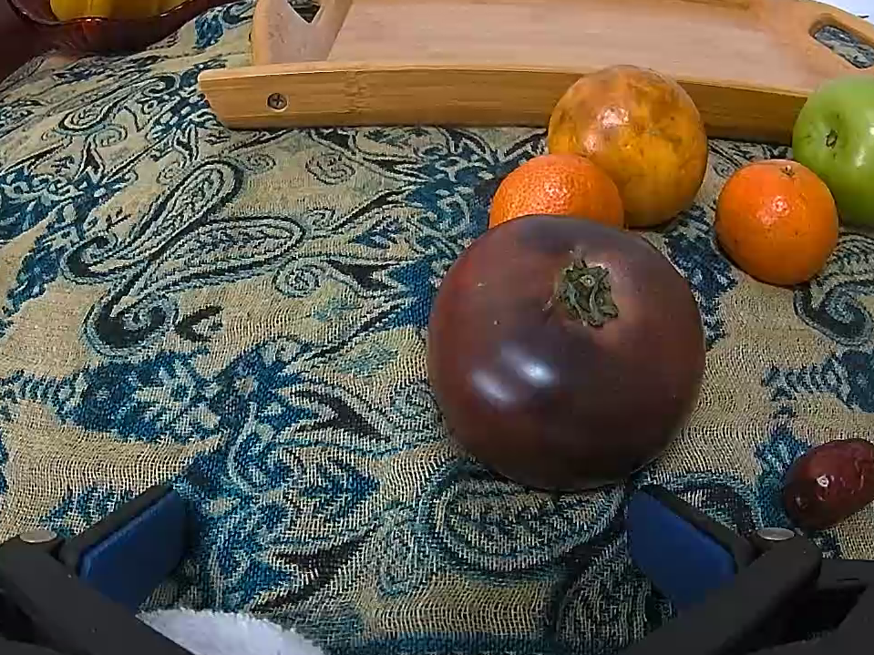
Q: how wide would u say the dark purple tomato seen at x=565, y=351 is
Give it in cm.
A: 6 centimetres
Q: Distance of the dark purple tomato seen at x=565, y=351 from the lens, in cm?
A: 13 centimetres
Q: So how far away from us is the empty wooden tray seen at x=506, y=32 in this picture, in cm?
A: 35 centimetres
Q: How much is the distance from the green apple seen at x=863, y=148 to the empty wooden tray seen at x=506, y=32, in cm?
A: 21 centimetres
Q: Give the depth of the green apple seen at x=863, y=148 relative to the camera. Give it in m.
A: 0.20 metres
